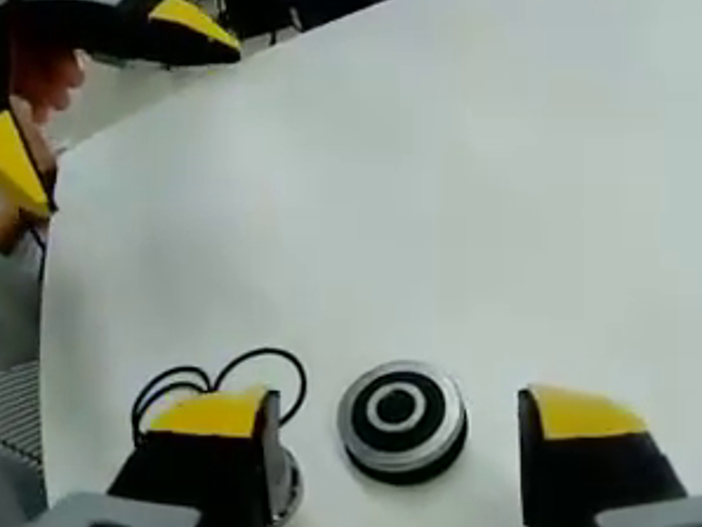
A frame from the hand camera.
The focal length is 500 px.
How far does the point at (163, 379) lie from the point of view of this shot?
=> From where the picture was taken, the point at (163, 379) is about 22.3 centimetres away.
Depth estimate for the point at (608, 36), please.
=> Along the camera's viewing axis, the point at (608, 36) is 35.9 centimetres out.
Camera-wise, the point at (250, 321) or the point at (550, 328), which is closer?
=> Between the point at (250, 321) and the point at (550, 328), the one closer to the camera is the point at (550, 328).
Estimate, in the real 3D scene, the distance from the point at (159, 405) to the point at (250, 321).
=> Taking depth into account, the point at (159, 405) and the point at (250, 321) are 6.1 centimetres apart.
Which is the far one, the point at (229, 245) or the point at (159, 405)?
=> Of the pair the point at (229, 245) and the point at (159, 405), the one farther out is the point at (229, 245).
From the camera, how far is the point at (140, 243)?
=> The range from the camera to the point at (140, 243) is 32.0 centimetres.
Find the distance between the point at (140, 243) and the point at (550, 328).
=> Measured point to point, the point at (140, 243) and the point at (550, 328) are 26.1 centimetres apart.
